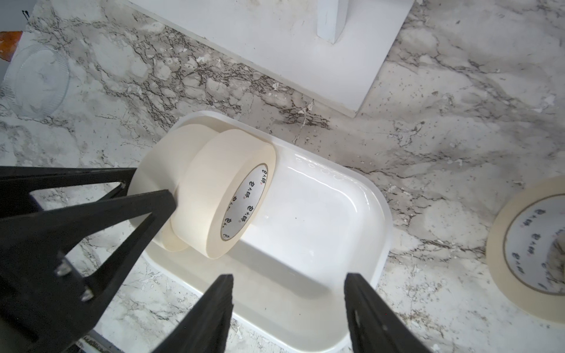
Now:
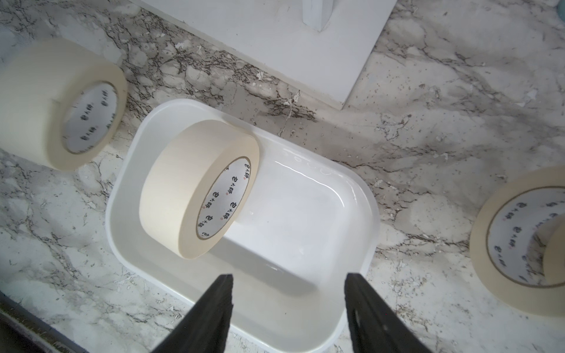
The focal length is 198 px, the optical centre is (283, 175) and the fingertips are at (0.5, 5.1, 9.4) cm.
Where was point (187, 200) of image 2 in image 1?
[216, 204]
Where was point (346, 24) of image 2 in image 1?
[359, 35]
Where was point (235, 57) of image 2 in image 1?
[252, 69]
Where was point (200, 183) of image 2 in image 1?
[228, 188]
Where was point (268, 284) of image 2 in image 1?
[282, 285]
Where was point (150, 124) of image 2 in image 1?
[176, 133]
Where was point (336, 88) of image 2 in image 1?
[349, 97]
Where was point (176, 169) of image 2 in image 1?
[205, 175]
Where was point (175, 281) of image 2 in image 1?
[197, 281]
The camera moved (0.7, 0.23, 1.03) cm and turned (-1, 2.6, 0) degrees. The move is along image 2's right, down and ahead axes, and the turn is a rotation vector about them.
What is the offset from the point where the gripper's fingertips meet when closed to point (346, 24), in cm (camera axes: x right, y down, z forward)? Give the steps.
In image 1: (359, 35)
Lens distortion: small
With the camera's turn undone = (359, 35) rotated by (1, -2.6, 0) degrees = (350, 32)
Parallax in y = 32 - 24 = 8 px, too small to triangulate
Depth by eye ≈ 22.8 cm
Right of the camera ≈ 7.3 cm
Down from the camera ≈ -16.3 cm
Offset = (right, down, depth) - fingertips = (7.3, -16.3, 22.8) - (0.5, 5.1, 9.4) = (6.8, -21.4, 13.4) cm
Between the fingers? no
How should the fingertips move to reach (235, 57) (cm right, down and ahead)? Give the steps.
In image 1: (252, 69)
Lens distortion: small
With the camera's turn undone = (252, 69) rotated by (1, -2.6, 0) degrees = (242, 64)
Parallax in x = 242 - 235 = 7 px, too small to triangulate
Depth by eye ≈ 25.7 cm
Right of the camera ≈ -6.2 cm
Down from the camera ≈ -14.3 cm
Offset = (right, down, depth) - fingertips = (-6.2, -14.3, 25.7) - (0.5, 5.1, 9.4) = (-6.7, -19.4, 16.3) cm
Between the fingers? no
